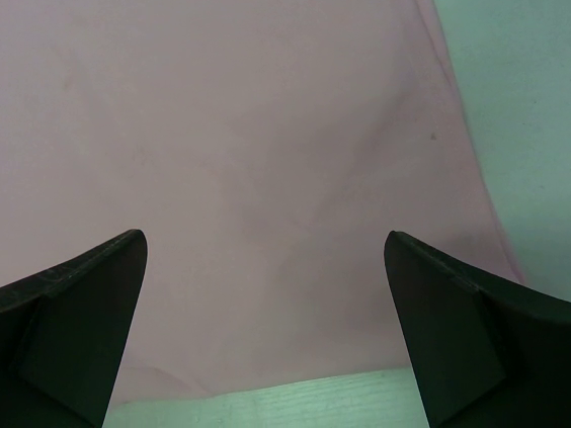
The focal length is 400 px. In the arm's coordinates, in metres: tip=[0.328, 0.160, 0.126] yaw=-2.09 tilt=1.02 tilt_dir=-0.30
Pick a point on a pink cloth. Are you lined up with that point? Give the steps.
Pink cloth: pixel (245, 101)
Where the gripper would land if it went straight down: (322, 231)
Offset right in the picture ~ -0.056 m
Offset up in the picture ~ 0.095 m
Picture right, in the arm's axes = (cos(yaw), sin(yaw)) = (cos(-2.09), sin(-2.09)) = (-0.496, -0.868)
Picture up, in the arm's axes = (-sin(yaw), cos(yaw)) = (0.868, -0.496)
Move = offset right * picture right + offset up * picture up = -0.056 * (-0.496, -0.868) + 0.095 * (0.868, -0.496) = (0.110, 0.001) m
Target = tip + move = (0.328, 0.160) + (0.110, 0.001) = (0.438, 0.161) m
Distance to move = sqrt(0.110**2 + 0.001**2) = 0.110 m
Lined up (within 0.02 m)? 0.110 >= 0.02, so no
